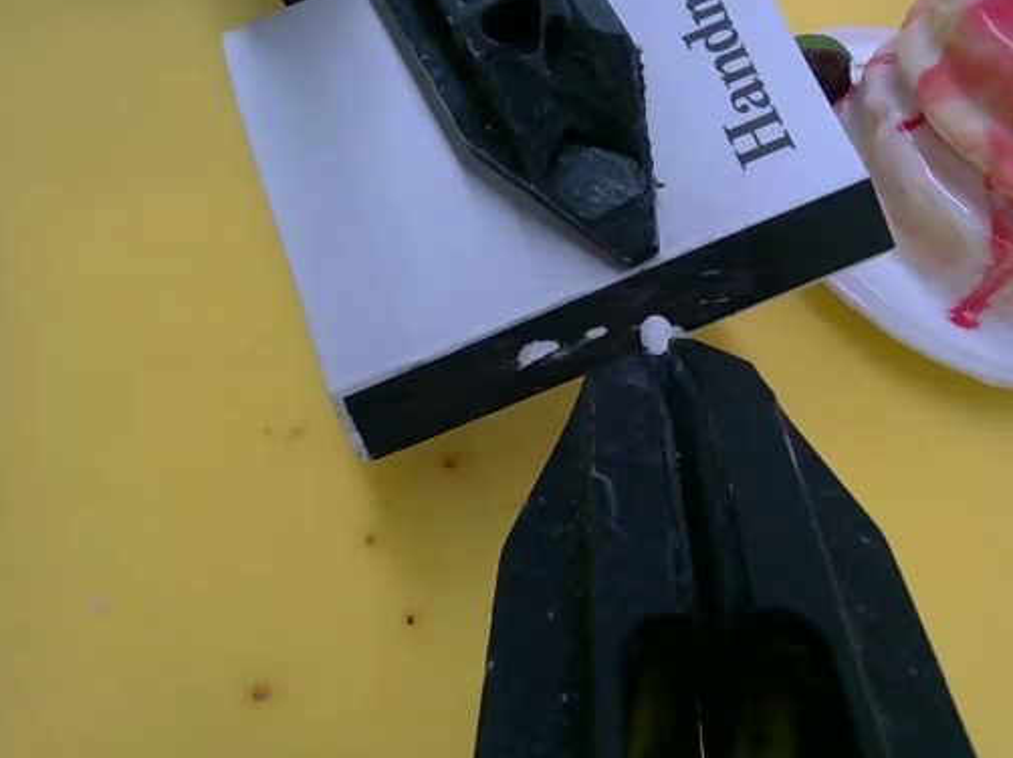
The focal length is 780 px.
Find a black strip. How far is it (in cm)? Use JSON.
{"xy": [804, 244], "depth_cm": 11.3}
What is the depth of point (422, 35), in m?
0.118
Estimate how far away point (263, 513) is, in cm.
13.2
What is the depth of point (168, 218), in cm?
15.6
